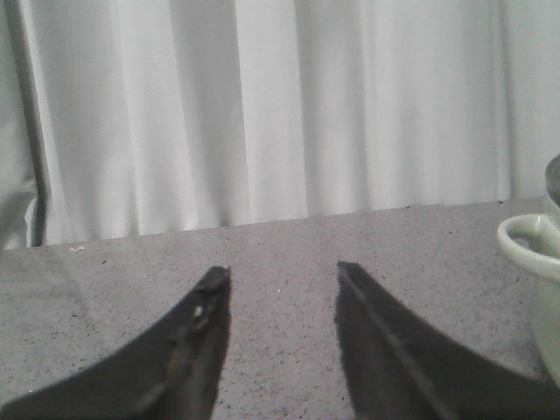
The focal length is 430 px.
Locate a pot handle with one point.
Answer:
(527, 246)

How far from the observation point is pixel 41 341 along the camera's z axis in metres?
0.452

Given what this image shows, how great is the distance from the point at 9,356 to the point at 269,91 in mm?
456

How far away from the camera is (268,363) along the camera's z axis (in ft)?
1.211

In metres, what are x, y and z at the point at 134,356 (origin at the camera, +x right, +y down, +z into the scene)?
(-0.024, 0.026, 0.070)

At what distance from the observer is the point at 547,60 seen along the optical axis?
0.574m

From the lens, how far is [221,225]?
710 millimetres

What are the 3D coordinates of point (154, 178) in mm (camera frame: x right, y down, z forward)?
(-203, -23, 696)

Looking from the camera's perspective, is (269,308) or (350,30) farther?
(350,30)

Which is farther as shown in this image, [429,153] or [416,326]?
[429,153]

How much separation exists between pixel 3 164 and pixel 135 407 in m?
0.756

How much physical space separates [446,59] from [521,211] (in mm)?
233

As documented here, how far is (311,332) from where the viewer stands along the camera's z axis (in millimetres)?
401

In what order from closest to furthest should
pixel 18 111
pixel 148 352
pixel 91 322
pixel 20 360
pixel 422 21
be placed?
1. pixel 148 352
2. pixel 20 360
3. pixel 91 322
4. pixel 422 21
5. pixel 18 111

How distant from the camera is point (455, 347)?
0.238 feet

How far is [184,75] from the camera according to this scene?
0.648 metres

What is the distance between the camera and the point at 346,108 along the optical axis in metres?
0.650

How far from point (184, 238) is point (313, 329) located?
0.331 meters
